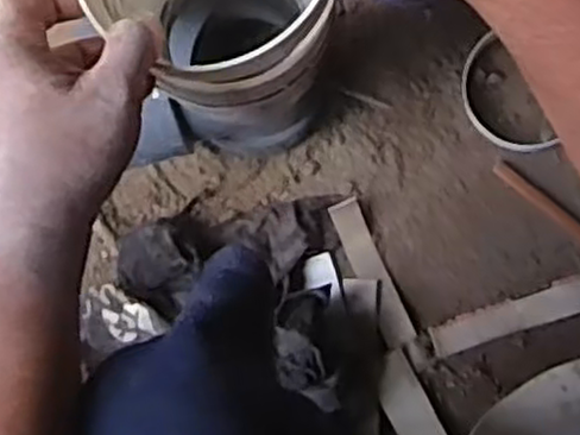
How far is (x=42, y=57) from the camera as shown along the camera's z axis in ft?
1.328

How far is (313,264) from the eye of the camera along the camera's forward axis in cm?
78.3

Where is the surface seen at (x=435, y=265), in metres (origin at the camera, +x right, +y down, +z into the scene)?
(0.133, 0.044, 0.779)

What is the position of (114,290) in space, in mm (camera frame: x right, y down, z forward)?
(-142, 60, 712)

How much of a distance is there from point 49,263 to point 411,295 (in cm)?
45.7

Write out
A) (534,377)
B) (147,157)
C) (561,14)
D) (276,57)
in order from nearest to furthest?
(561,14) < (276,57) < (147,157) < (534,377)

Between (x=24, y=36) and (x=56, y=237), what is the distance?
0.318ft

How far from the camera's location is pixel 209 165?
2.618 ft

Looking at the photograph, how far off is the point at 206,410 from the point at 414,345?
1.437ft

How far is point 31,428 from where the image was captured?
1.156ft

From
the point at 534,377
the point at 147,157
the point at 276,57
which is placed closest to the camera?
the point at 276,57

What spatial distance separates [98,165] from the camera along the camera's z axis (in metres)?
0.398

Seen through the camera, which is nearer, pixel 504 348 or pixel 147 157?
pixel 147 157

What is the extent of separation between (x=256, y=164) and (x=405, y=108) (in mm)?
146

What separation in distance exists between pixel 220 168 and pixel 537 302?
31.4 centimetres

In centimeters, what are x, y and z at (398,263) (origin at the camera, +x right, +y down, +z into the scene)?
(10.0, 4.2, 78.4)

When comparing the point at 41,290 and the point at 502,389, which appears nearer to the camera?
the point at 41,290

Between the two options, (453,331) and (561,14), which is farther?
(453,331)

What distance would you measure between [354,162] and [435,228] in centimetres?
9.6

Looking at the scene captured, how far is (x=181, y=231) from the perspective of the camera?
0.737 meters

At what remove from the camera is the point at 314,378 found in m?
0.683

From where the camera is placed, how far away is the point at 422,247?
783mm

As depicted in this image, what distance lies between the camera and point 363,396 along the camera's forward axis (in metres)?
0.754
